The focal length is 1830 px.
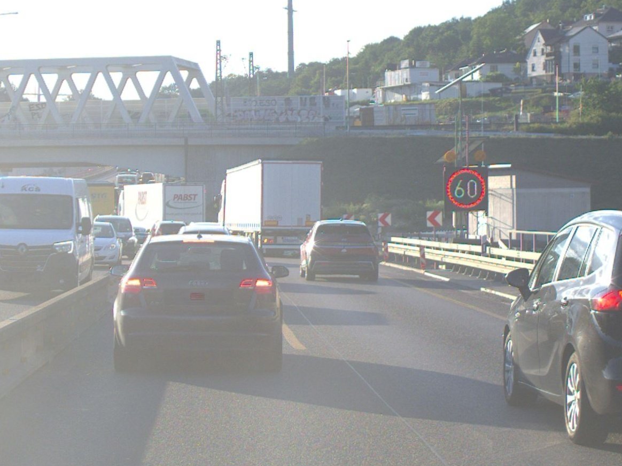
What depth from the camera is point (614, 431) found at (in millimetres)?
11826

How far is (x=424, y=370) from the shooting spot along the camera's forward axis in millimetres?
19348

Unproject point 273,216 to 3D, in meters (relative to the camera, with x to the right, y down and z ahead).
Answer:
(-1.52, -0.66, 73.79)

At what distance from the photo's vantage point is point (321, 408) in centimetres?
1541

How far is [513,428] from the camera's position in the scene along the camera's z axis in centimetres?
1399

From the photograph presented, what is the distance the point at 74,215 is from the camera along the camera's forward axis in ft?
125

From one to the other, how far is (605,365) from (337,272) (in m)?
34.7

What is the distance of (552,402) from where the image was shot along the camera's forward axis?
48.3 feet

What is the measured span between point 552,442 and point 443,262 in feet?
137

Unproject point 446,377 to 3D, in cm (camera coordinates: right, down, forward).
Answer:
(138, 146, 1874)

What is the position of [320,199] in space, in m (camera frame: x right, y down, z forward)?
(0.37, -1.35, 74.25)

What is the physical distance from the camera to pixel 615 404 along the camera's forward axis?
1186cm

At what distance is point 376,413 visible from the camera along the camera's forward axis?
15.1 m

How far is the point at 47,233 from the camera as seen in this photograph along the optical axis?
36.2m
